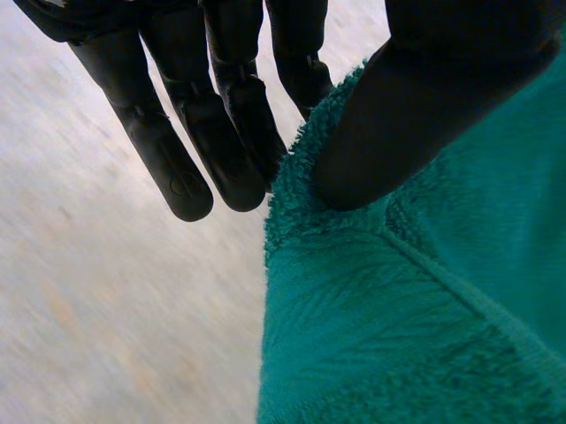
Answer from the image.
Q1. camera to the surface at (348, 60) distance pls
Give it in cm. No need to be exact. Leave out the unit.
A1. 55

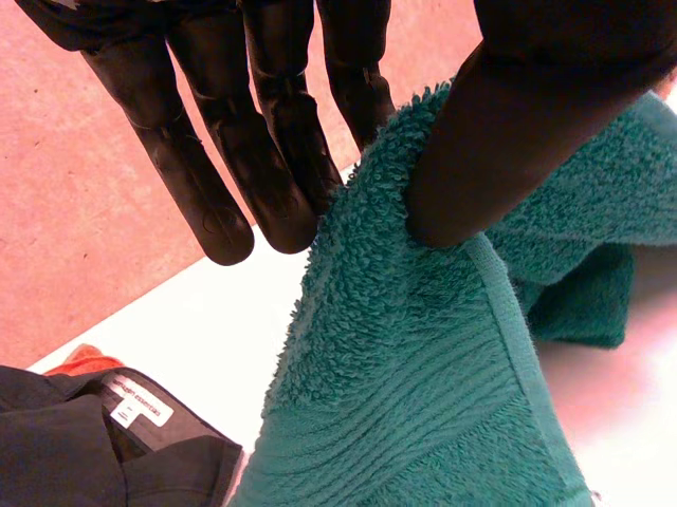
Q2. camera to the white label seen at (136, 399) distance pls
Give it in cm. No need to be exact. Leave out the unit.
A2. 36

